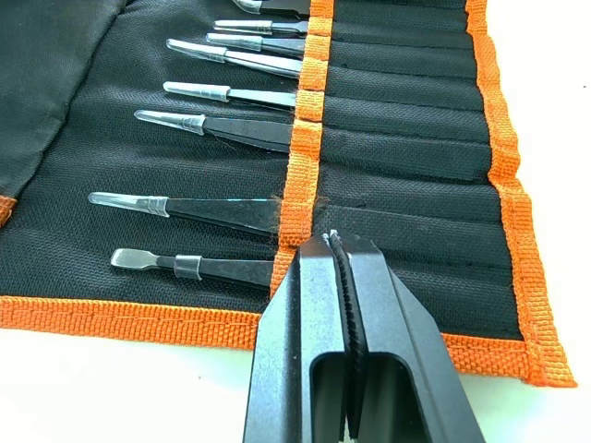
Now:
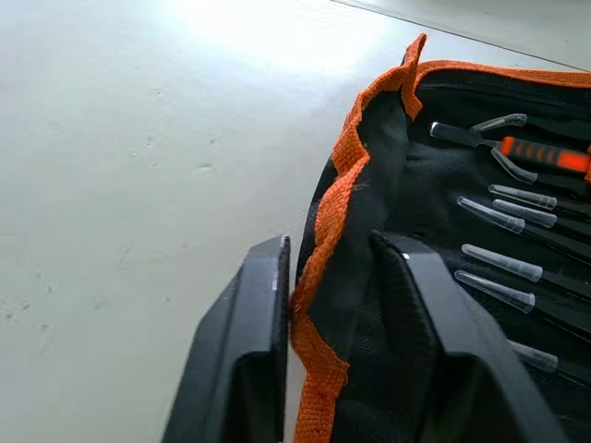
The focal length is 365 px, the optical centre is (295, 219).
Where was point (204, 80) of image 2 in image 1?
out of view
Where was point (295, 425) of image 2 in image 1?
out of view
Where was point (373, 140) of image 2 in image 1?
out of view
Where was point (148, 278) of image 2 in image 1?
out of view
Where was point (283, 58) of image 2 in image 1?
out of view
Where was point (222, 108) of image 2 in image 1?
out of view
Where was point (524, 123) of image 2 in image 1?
out of view
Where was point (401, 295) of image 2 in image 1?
on the gripper
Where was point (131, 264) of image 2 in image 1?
out of view
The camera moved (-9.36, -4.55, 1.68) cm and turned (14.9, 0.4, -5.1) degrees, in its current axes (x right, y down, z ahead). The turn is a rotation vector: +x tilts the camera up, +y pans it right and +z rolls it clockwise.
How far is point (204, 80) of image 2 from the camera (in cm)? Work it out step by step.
In image 1: out of view, so can't triangulate
Estimated depth ≈ 21.2 cm
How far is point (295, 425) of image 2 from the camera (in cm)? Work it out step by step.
In image 1: out of view, so can't triangulate
Estimated depth ≈ 8.6 cm
